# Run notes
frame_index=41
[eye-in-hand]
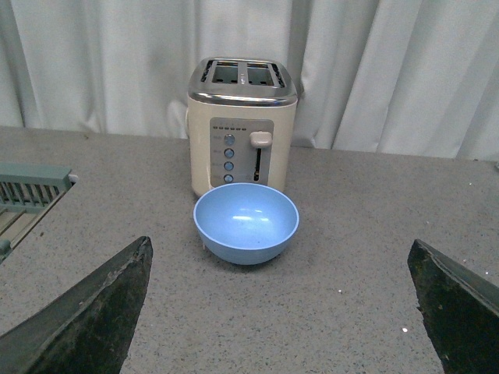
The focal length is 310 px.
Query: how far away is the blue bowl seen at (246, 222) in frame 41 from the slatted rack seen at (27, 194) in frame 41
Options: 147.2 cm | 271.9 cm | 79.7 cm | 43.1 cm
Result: 43.1 cm
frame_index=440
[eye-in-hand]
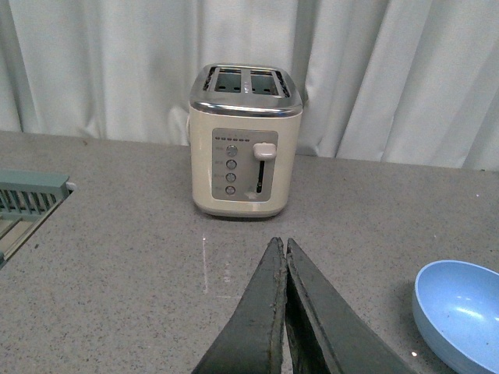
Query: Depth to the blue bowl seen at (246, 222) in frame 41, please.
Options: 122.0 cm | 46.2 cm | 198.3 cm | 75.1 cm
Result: 46.2 cm
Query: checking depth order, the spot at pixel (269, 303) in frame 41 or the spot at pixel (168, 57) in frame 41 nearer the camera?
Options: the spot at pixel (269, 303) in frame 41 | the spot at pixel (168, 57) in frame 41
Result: the spot at pixel (269, 303) in frame 41
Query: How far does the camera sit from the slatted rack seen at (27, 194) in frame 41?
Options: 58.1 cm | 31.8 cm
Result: 58.1 cm
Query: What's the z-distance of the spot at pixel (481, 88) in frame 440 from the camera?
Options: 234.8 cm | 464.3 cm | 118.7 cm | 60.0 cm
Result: 60.0 cm
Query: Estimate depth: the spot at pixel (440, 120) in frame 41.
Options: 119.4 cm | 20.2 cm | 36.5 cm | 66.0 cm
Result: 66.0 cm
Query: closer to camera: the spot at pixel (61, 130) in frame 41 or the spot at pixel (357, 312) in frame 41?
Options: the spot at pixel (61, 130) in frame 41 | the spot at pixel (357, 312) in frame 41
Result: the spot at pixel (357, 312) in frame 41
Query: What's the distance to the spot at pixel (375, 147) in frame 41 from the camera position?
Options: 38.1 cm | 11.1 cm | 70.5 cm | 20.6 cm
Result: 70.5 cm
